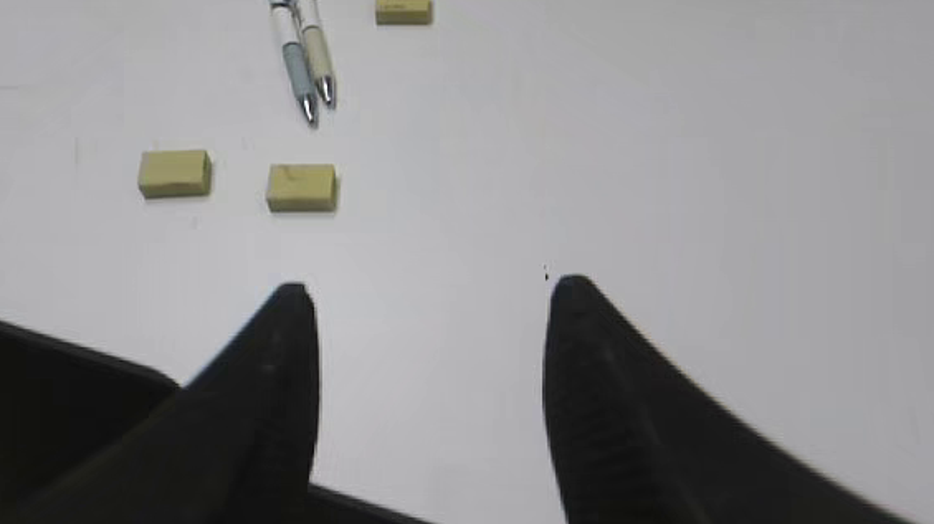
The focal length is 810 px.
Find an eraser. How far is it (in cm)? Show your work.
Pixel: (169, 174)
Edge pixels: (139, 174), (210, 174)
Apparent size = 210 - 139 = 71 px
Real size ≈ 3.3 cm
Distance = focal length × real size / apparent size = 810 × 3.3 / 71 = 37.6 cm
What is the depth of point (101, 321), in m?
0.361
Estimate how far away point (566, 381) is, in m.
0.107
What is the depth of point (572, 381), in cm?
10.4
